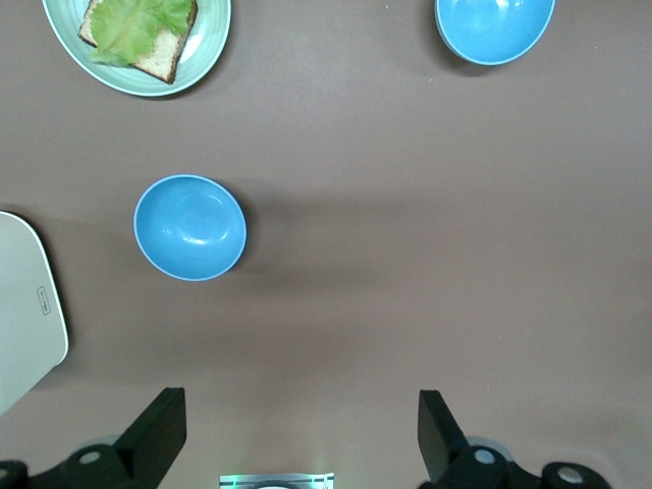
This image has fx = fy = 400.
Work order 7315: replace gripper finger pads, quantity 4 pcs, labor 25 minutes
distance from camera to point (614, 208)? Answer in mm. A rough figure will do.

Roughly 571 millimeters

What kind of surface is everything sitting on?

A plain grayish-brown tabletop

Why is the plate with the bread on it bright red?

The plate isn't red; it's a pale mint green.

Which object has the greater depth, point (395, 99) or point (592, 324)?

Point (592, 324)

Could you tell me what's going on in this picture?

A robot's gripper is over a grayish-brown surface with two blue bowls, a plate holding bread topped with lettuce, and a white object with a rounded edge at the left.

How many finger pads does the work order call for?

The work order calls for 4 pcs.

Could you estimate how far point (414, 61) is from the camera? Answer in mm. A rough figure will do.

Roughly 492 millimeters

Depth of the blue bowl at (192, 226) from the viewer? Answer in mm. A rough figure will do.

Roughly 527 millimeters

